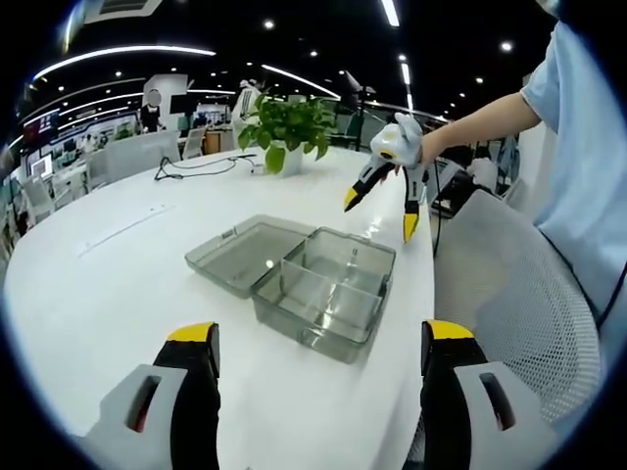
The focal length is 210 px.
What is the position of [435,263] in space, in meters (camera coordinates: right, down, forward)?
(0.225, 0.058, 0.351)

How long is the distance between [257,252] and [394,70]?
4875 millimetres

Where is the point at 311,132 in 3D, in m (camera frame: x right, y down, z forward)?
(-0.026, -0.341, 0.639)

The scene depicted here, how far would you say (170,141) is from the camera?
2.793 feet

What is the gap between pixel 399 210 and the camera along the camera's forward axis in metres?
0.551

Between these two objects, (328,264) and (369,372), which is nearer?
(369,372)

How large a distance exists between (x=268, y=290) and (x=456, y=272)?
289 millimetres

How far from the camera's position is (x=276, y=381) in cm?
14.4

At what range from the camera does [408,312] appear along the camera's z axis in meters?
0.232

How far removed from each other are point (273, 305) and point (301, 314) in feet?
0.188

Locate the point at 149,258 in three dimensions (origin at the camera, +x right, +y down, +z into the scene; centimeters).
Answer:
(-27.2, 3.9, 24.7)

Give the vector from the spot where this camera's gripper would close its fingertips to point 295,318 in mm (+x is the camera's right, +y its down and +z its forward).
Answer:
(-23, 12, 46)

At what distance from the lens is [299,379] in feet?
0.490

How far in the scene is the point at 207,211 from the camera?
40.5 centimetres

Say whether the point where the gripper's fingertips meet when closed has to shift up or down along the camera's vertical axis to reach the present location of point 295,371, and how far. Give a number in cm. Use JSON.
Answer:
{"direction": "down", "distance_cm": 6.6}

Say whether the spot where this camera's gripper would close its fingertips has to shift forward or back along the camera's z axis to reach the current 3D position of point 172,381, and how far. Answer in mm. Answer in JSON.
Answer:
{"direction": "back", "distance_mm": 75}

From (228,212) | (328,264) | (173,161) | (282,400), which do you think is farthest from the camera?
(173,161)

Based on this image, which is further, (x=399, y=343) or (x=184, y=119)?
(x=184, y=119)

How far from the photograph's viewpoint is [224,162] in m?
0.865

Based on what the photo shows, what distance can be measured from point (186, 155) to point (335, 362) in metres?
2.957

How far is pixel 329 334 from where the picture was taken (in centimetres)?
15.1

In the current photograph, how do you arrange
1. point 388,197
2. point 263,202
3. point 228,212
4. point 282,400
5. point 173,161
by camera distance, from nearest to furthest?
point 282,400
point 228,212
point 263,202
point 388,197
point 173,161

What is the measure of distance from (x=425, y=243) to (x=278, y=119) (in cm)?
57.4

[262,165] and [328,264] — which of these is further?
[262,165]

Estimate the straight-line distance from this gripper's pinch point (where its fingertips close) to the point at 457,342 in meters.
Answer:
0.076

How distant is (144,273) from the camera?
217 millimetres

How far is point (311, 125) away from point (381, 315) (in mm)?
613
